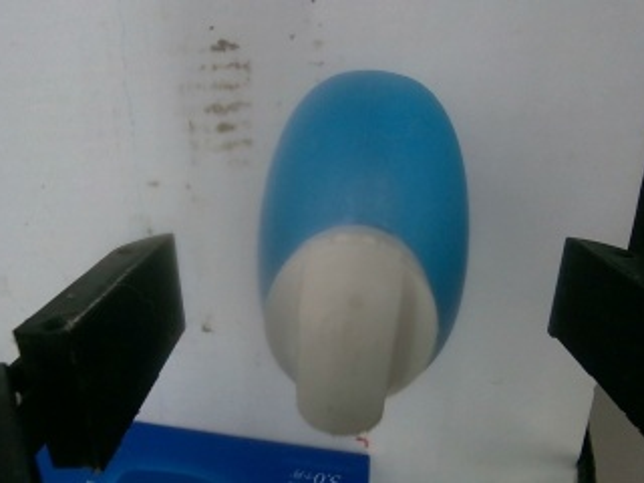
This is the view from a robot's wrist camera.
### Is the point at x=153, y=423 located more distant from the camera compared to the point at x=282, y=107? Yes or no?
yes

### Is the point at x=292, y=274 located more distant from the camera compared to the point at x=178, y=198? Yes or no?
no

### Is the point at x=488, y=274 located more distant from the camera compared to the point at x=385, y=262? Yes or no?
yes

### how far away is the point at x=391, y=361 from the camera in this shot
7.8 cm

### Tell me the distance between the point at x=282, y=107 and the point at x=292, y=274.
19.2 cm

